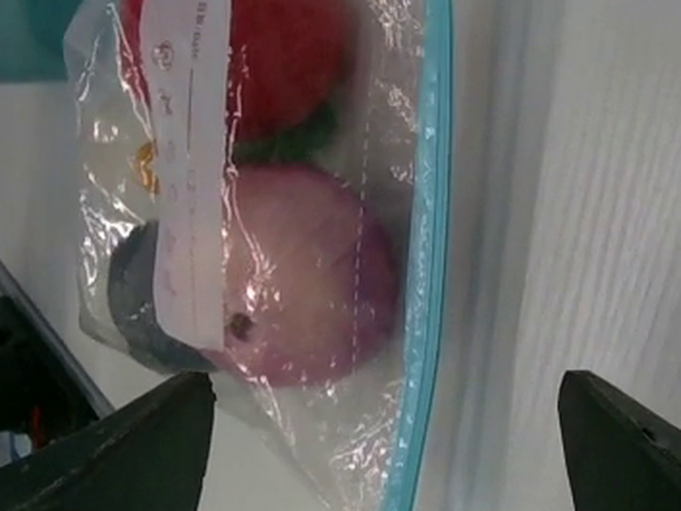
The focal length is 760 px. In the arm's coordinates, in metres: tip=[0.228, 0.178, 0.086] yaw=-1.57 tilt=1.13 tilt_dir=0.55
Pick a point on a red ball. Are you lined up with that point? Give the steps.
Red ball: pixel (290, 56)
Going straight down, the gripper lands at: (596, 363)
Error right in the picture ~ -0.078 m
Error up in the picture ~ 0.089 m
Picture right, in the arm's axes = (cos(yaw), sin(yaw)) = (cos(-1.57), sin(-1.57)) = (0.001, -1.000)
Picture up, in the arm's axes = (-sin(yaw), cos(yaw)) = (1.000, 0.001)
Move = error right * picture right + error up * picture up = -0.078 * (0.001, -1.000) + 0.089 * (1.000, 0.001) = (0.089, 0.078) m
Target = tip + move = (0.228, 0.178) + (0.089, 0.078) = (0.317, 0.256) m
Length of the move = sqrt(0.089**2 + 0.078**2) = 0.118 m
Lined up (within 0.02 m)? 0.118 >= 0.02, so no
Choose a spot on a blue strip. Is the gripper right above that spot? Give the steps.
Blue strip: pixel (431, 205)
Going straight down, the gripper lands at: (596, 363)
Error right in the picture ~ -0.037 m
Error up in the picture ~ 0.043 m
Picture right, in the arm's axes = (cos(yaw), sin(yaw)) = (cos(-1.57), sin(-1.57)) = (0.001, -1.000)
Picture up, in the arm's axes = (-sin(yaw), cos(yaw)) = (1.000, 0.001)
Move = error right * picture right + error up * picture up = -0.037 * (0.001, -1.000) + 0.043 * (1.000, 0.001) = (0.043, 0.037) m
Target = tip + move = (0.228, 0.178) + (0.043, 0.037) = (0.271, 0.215) m
Length of the move = sqrt(0.043**2 + 0.037**2) = 0.057 m
Lined up (within 0.02 m)? 0.057 >= 0.02, so no
